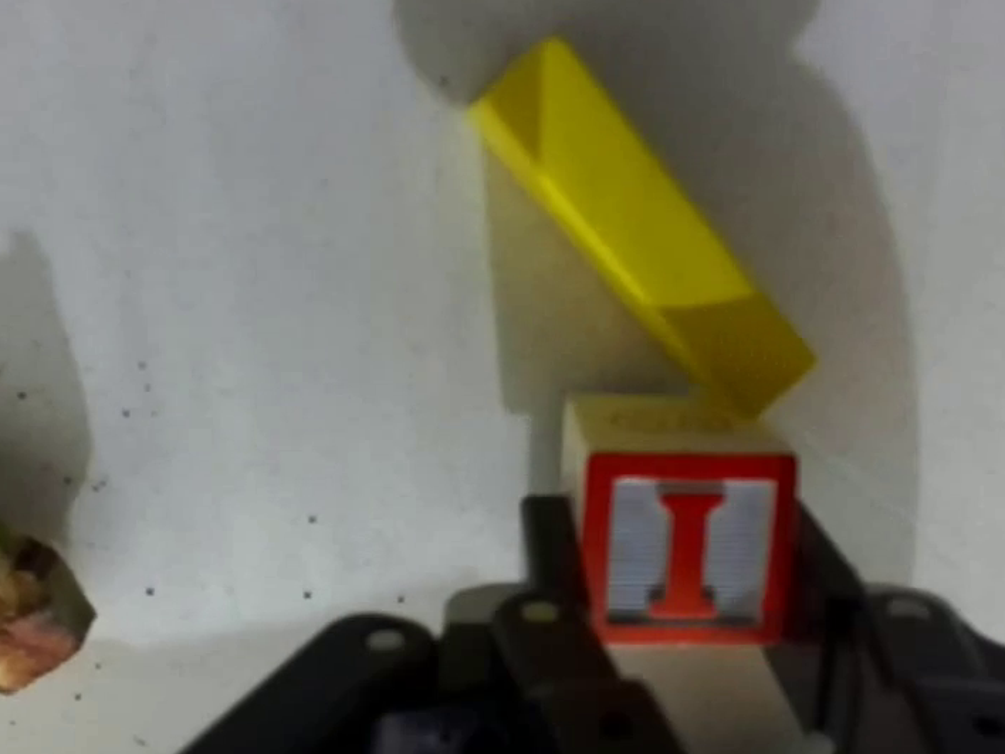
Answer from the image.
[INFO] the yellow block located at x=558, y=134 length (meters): 0.062
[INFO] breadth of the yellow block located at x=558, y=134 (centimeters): 1.6
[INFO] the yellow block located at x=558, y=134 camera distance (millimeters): 141
